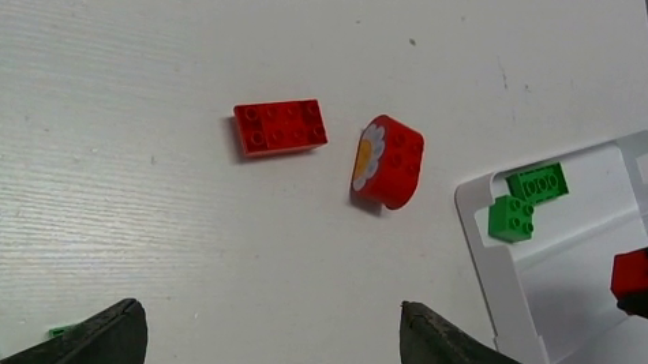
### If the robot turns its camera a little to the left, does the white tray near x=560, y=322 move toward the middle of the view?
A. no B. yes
A

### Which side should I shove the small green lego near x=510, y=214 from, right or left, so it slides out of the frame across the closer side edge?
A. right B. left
B

